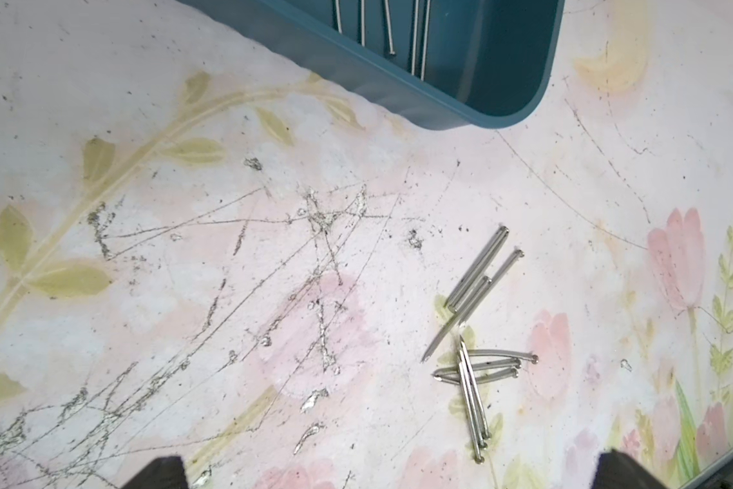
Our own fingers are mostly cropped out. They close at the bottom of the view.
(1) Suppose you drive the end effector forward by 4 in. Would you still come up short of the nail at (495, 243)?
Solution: yes
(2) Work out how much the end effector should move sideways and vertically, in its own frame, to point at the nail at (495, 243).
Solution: right 3.1 in, down 2.4 in
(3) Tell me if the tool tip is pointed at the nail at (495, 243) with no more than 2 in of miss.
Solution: no
